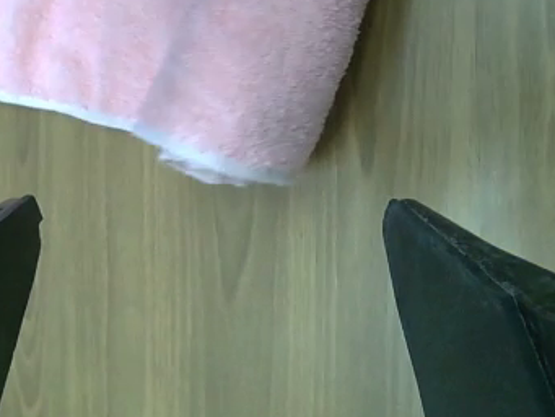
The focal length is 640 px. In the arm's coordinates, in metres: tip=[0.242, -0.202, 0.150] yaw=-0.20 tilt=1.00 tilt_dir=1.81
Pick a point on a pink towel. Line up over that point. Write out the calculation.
Pink towel: at (168, 0)
Where the gripper would land: (404, 171)
Offset right in the picture ≈ -0.115 m
Offset up in the picture ≈ 0.081 m
Picture right, in the arm's axes = (cos(yaw), sin(yaw)) = (cos(-0.20), sin(-0.20)) = (0.980, -0.199)
Picture up, in the arm's axes = (-sin(yaw), cos(yaw)) = (0.199, 0.980)
Move = offset right × picture right + offset up × picture up = -0.115 × (0.980, -0.199) + 0.081 × (0.199, 0.980) = (-0.097, 0.102) m
Goal = tip + move = (0.242, -0.202) + (-0.097, 0.102) = (0.145, -0.100) m
Distance to move = √((-0.097)² + 0.102²) = 0.141 m
Lined up before the move (within 0.02 m)? 0.141 ≥ 0.02, so no
